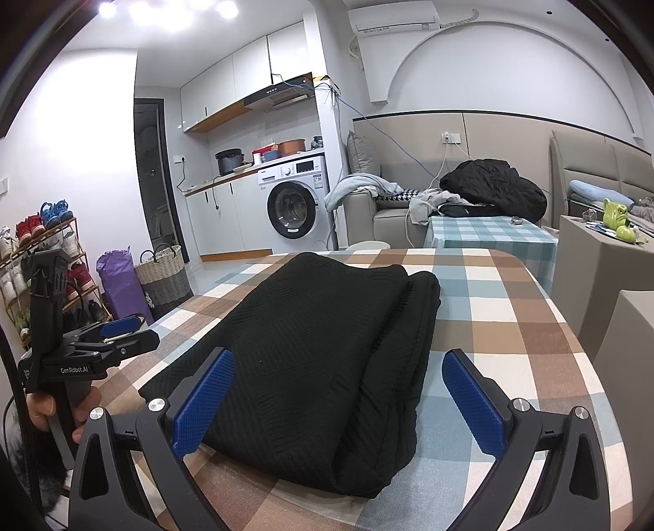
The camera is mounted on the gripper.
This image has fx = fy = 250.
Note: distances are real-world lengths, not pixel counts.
straight-line distance point <152, 277> to point <202, 248>	2.1 m
distance from camera to point <202, 248>	3.3 m
distance camera to point <181, 119>	2.7 m
depth at point <464, 273>	0.5 m
